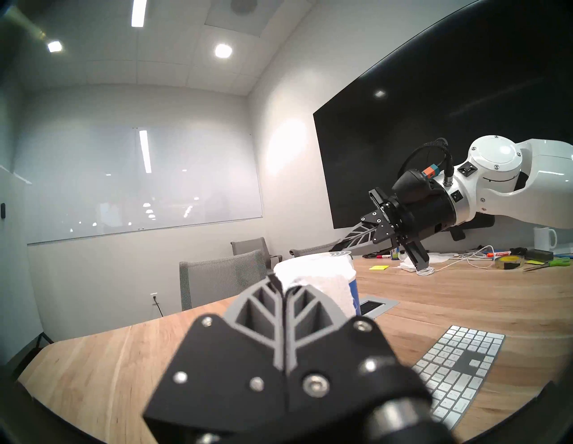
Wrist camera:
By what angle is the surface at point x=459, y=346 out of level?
Approx. 3 deg.
